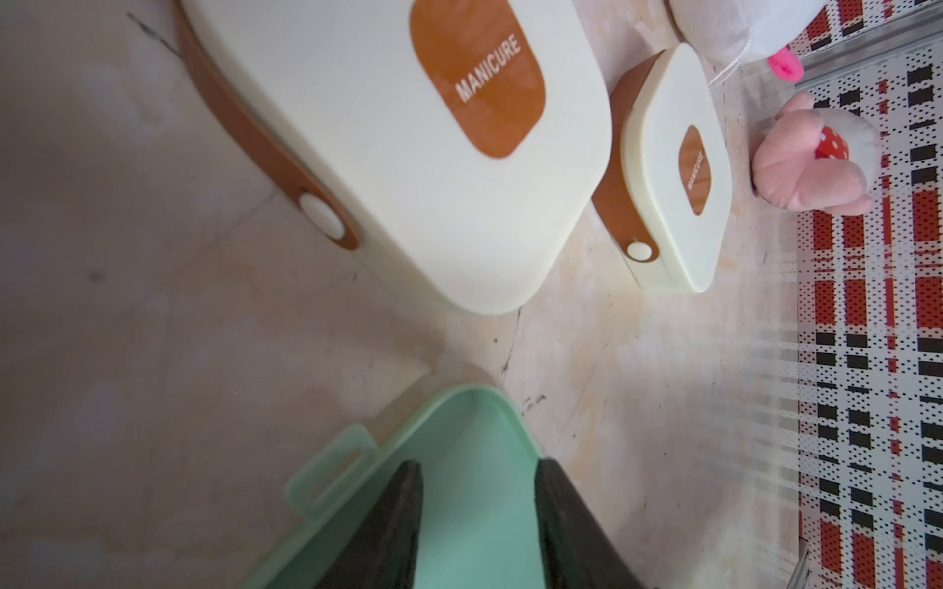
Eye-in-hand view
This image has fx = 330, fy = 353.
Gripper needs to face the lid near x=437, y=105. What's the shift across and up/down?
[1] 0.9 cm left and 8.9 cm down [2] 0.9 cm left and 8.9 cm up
[2]

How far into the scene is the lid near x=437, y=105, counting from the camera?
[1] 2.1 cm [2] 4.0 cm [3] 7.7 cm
[3]

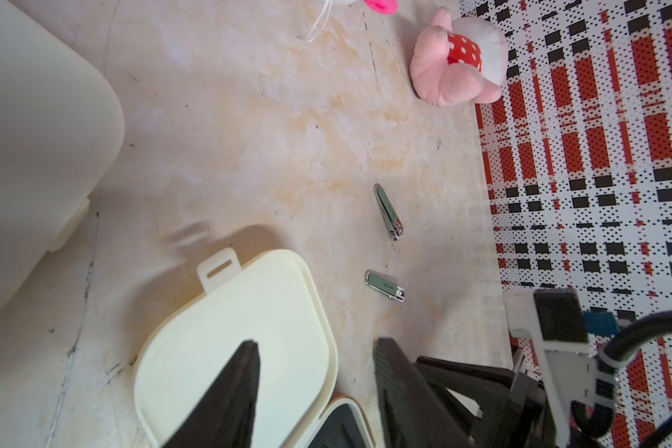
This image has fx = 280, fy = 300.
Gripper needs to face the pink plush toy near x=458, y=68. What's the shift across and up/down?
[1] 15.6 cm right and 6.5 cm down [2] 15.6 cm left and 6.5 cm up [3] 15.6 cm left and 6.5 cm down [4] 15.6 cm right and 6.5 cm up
[4]

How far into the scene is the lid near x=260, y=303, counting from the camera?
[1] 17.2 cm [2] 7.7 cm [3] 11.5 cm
[1]

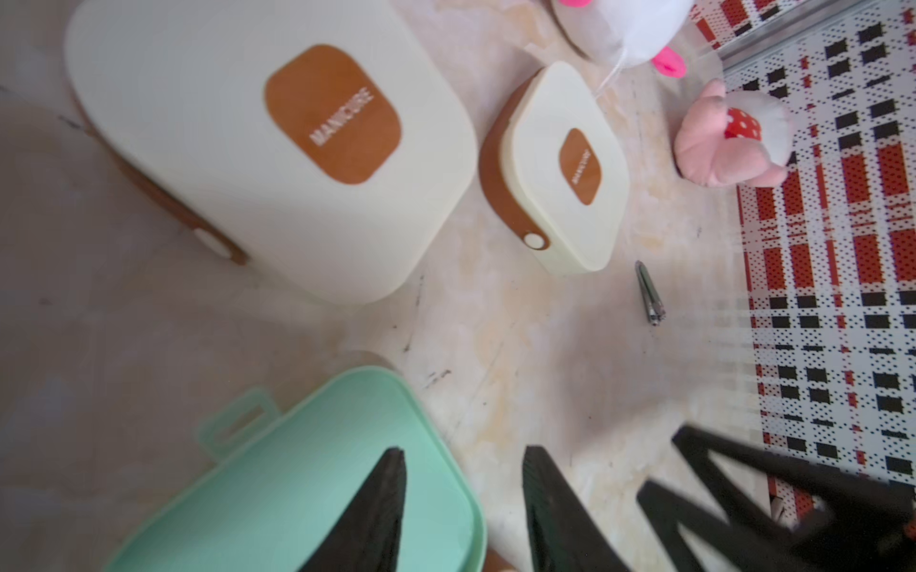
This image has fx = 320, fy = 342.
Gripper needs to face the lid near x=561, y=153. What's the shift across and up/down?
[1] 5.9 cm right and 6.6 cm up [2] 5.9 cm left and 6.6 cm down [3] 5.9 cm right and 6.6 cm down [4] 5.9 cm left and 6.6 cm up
[1]

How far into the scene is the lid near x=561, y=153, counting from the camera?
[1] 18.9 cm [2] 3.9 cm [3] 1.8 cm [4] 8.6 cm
[1]

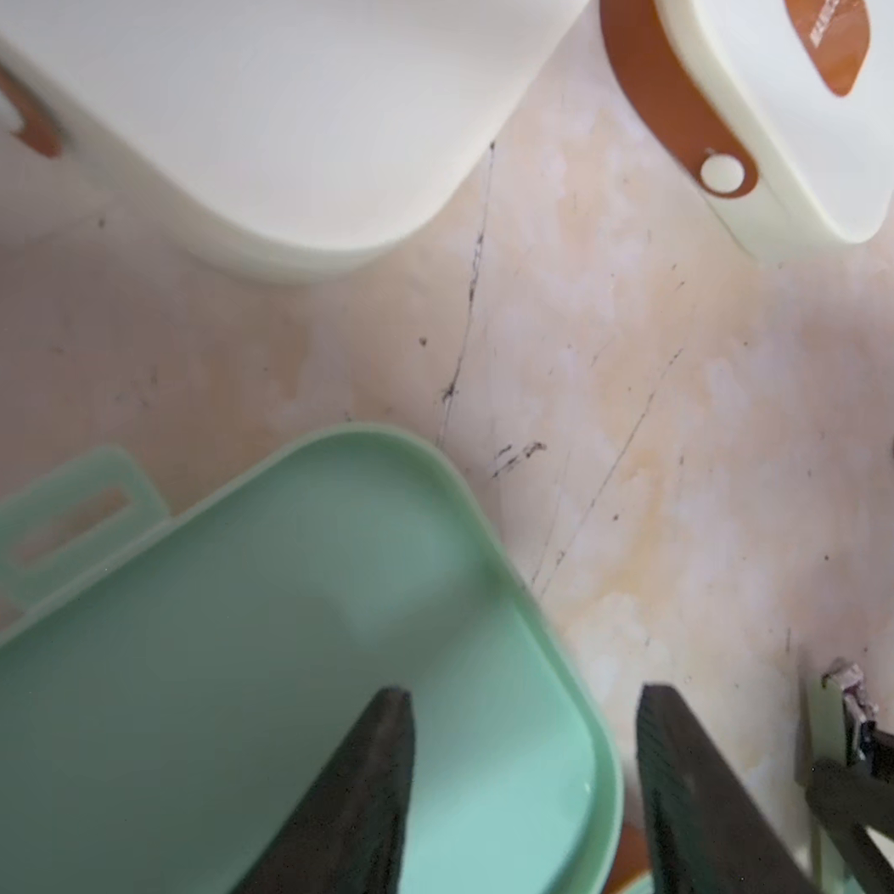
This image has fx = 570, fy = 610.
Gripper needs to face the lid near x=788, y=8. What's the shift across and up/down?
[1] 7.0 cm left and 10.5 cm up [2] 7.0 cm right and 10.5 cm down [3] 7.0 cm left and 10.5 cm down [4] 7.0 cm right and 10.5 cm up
[4]

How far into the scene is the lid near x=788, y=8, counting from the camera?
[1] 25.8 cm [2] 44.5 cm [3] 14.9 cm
[3]

